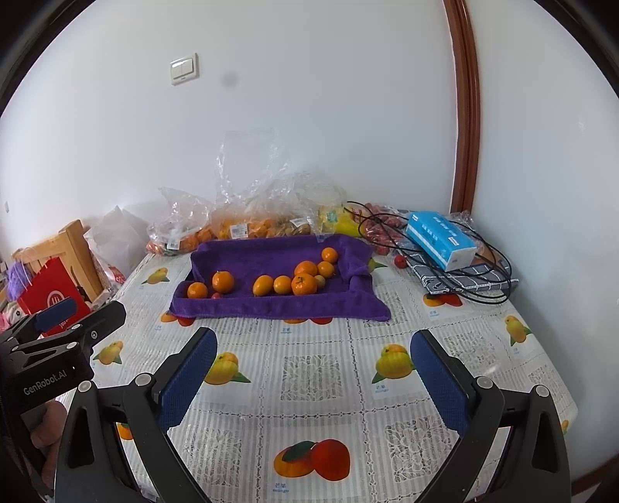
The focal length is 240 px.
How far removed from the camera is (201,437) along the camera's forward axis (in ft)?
0.683

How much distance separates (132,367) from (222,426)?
0.656 ft

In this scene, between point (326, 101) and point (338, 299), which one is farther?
point (326, 101)

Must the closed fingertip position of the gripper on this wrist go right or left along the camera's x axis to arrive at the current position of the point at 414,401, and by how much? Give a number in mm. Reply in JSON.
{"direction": "right", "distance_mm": 123}

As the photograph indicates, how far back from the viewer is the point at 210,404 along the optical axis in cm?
24.7

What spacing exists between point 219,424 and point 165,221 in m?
0.479

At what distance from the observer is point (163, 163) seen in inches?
22.99

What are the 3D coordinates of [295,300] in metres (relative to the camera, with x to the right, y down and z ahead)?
(-0.029, 0.057, 0.369)

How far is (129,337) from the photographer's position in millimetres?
335

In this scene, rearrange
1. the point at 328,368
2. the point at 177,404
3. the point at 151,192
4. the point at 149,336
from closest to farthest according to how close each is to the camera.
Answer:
the point at 177,404 → the point at 328,368 → the point at 149,336 → the point at 151,192

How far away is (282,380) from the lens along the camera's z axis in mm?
283

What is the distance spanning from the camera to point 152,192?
24.87 inches

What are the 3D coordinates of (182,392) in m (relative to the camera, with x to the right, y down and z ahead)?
(-0.050, 0.049, 0.070)

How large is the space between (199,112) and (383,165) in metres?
0.549

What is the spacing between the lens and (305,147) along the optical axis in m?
0.593

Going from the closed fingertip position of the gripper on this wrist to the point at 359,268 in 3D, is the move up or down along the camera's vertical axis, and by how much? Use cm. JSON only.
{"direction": "up", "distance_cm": 2.7}

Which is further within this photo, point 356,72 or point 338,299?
point 356,72

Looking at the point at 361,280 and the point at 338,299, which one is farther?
the point at 361,280

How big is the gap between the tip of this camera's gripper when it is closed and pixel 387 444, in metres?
0.197

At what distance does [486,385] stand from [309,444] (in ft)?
0.741

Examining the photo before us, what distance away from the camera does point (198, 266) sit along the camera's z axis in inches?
17.96

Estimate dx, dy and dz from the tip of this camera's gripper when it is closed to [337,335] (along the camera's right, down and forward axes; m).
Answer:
(0.034, 0.072, 0.218)

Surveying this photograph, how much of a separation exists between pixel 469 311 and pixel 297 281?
1.022ft

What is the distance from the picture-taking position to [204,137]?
1.832 ft

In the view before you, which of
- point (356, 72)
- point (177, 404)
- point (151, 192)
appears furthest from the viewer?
point (151, 192)

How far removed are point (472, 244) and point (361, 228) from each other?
267 mm

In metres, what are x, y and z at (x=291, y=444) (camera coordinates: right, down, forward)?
(-0.026, 0.203, 0.210)
